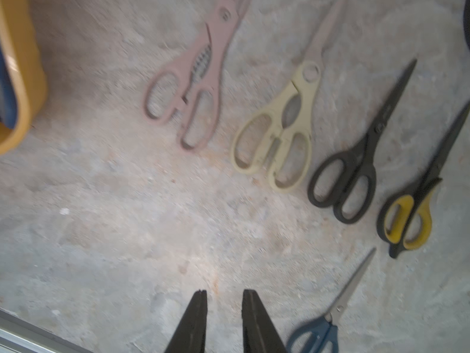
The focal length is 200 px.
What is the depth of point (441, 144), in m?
0.231
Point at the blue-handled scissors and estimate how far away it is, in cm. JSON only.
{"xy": [321, 327], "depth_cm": 24.2}
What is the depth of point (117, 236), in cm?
21.9
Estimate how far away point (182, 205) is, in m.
0.219
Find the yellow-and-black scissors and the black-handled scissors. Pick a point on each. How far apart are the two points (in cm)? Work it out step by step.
Yellow-and-black scissors: at (411, 200), depth ≈ 22.4 cm
Black-handled scissors: at (357, 158), depth ≈ 22.1 cm
Difference across the image ≈ 7.6 cm
Depth difference = 22.4 - 22.1 = 0.3 cm
Total distance = √(difference across the image² + depth difference²) = √(7.6² + 0.3²) = 7.6 cm
